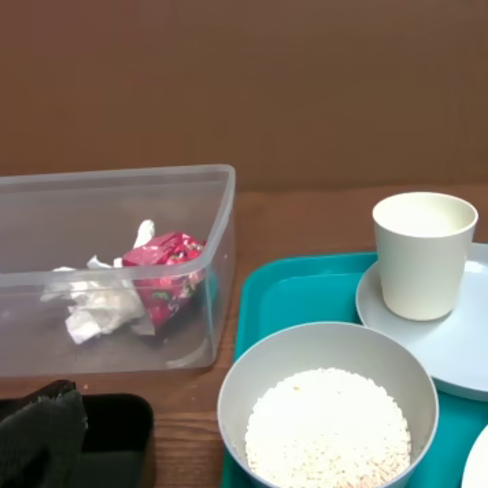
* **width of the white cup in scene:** 0.063 m.
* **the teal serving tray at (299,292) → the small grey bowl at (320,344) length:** 0.110 m.
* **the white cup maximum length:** 0.102 m.
